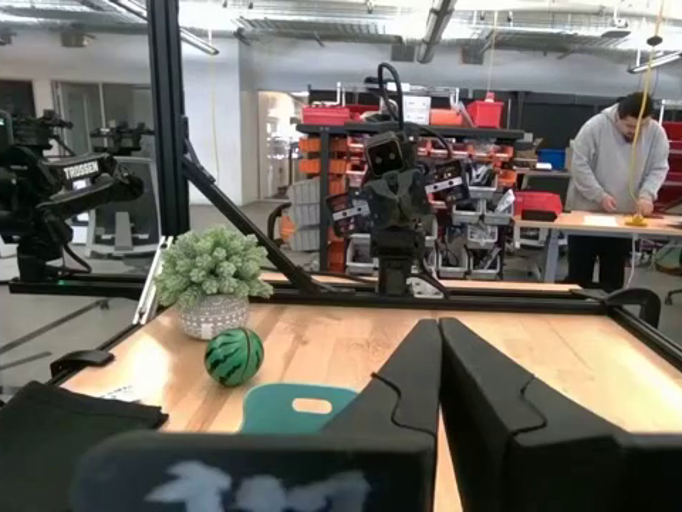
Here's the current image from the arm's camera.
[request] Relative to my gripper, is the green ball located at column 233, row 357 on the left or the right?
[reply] Left
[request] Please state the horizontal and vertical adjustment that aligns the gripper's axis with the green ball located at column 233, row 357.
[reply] 0.179 metres to the left, then 0.218 metres down
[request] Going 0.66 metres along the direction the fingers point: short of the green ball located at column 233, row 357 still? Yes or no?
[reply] No
